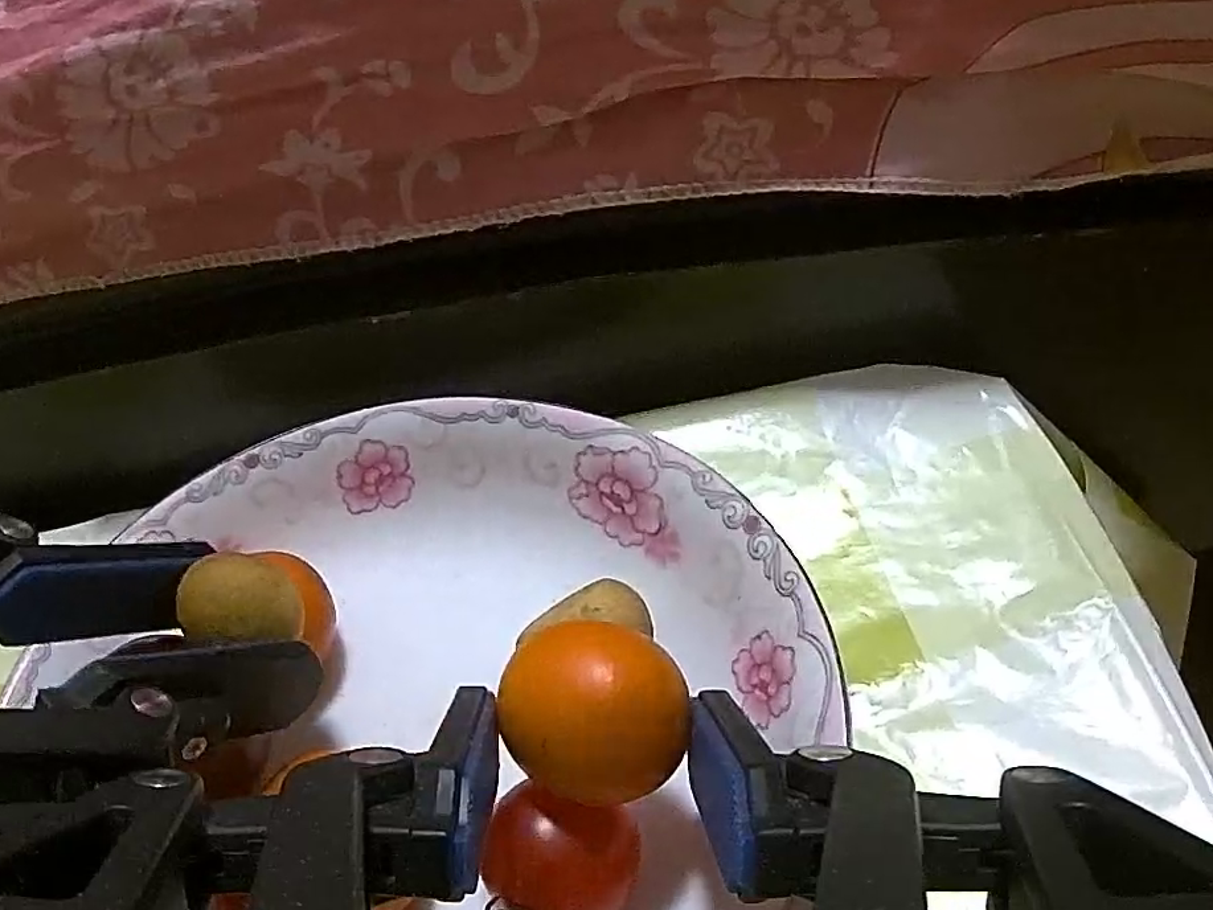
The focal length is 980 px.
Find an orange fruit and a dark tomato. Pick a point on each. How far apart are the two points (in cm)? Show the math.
Orange fruit: at (586, 703), depth ≈ 13.5 cm
Dark tomato: at (557, 859), depth ≈ 15.4 cm
Difference across the image ≈ 3.2 cm
Depth difference = 15.4 - 13.5 = 1.9 cm
Straight-line distance = √(difference across the image² + depth difference²) = √(3.2² + 1.9²) = 3.7 cm
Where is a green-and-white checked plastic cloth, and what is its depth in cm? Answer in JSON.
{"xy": [1005, 607], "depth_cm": 20.2}
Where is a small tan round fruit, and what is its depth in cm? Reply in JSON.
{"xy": [234, 595], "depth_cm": 17.6}
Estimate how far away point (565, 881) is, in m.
0.153
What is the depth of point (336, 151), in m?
0.229
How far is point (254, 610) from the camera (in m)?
0.177
